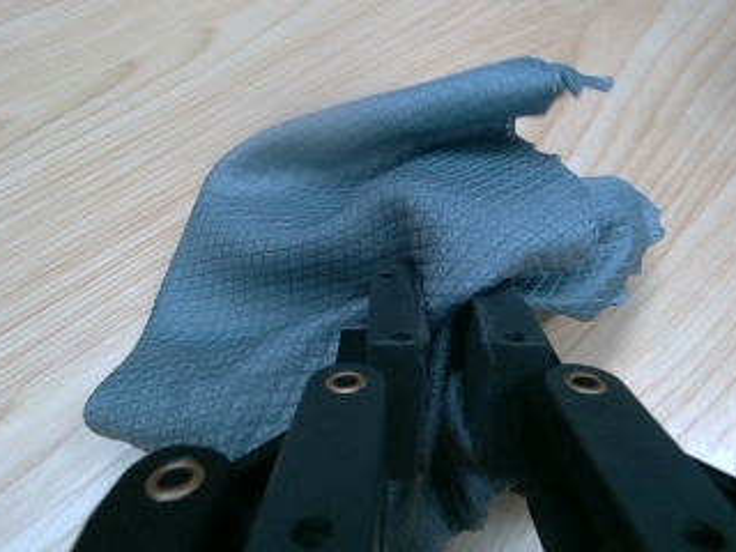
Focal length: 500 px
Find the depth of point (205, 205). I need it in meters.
0.121 m.
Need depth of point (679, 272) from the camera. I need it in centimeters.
14.6 cm.
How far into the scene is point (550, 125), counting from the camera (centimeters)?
17.7 cm.
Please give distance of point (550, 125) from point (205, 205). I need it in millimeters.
124 mm.
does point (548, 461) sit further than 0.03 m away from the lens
Yes.
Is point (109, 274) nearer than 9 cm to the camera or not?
No.
